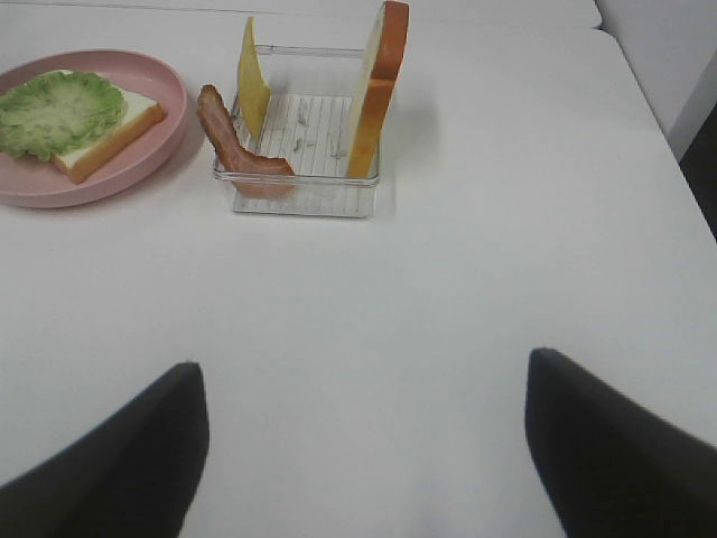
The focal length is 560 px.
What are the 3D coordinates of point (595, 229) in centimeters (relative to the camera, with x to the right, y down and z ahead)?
(19.9, -1.6, 47.3)

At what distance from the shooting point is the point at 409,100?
0.584 meters

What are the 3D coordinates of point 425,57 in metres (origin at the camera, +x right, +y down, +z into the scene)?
(0.075, -0.215, 0.632)

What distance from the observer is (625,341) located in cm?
40.4

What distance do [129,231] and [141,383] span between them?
0.143 metres

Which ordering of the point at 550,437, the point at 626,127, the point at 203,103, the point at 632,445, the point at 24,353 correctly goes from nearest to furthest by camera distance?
the point at 632,445
the point at 550,437
the point at 24,353
the point at 203,103
the point at 626,127

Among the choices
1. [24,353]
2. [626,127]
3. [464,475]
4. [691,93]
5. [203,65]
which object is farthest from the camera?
[203,65]

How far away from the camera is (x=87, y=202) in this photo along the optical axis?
1.543ft

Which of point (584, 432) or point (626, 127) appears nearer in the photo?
point (584, 432)

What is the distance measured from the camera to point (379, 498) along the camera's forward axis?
1.088 feet

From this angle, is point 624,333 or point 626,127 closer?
point 624,333

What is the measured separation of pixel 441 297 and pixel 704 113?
0.320 meters

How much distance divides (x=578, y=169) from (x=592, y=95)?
12.1 centimetres

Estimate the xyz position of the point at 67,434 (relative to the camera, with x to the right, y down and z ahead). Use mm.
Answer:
(-182, 116, 354)

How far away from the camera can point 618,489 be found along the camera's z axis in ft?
0.277

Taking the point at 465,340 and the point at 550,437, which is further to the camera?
the point at 465,340

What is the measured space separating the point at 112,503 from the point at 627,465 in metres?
0.072

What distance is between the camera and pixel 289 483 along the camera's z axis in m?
0.337

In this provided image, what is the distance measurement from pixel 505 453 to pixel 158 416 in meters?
0.302

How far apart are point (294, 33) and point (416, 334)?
1.375 ft

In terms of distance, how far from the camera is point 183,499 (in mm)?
104

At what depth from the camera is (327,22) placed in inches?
26.45

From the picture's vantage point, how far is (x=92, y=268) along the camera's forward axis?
17.25 inches
